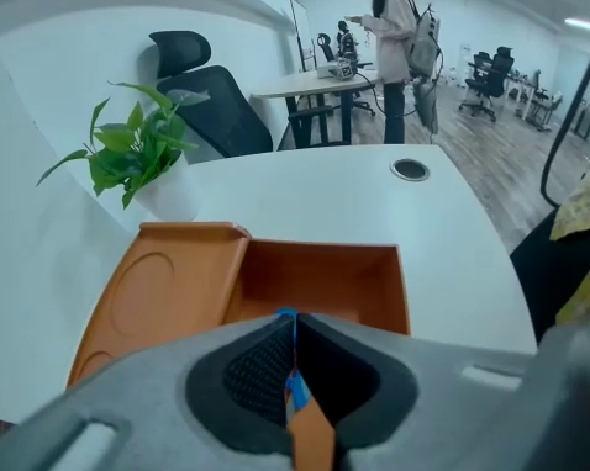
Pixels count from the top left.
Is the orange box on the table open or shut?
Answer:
Open
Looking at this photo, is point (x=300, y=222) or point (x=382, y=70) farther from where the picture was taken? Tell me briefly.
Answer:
Point (x=382, y=70) is further.
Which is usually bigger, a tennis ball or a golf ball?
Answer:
A tennis ball is usually bigger than a golf ball.
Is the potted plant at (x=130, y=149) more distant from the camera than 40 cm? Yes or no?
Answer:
No.
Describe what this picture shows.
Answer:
A gripper reaches toward an orange box on a white table with a green potted plant, in an office with desks, chairs and a person standing in the background.
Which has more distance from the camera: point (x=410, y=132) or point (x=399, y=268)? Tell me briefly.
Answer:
Point (x=410, y=132) sits farther back.
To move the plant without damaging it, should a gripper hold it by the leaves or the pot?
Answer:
Pot
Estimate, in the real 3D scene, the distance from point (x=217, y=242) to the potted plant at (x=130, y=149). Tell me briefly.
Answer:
Roughly 22.1 cm in a straight line.
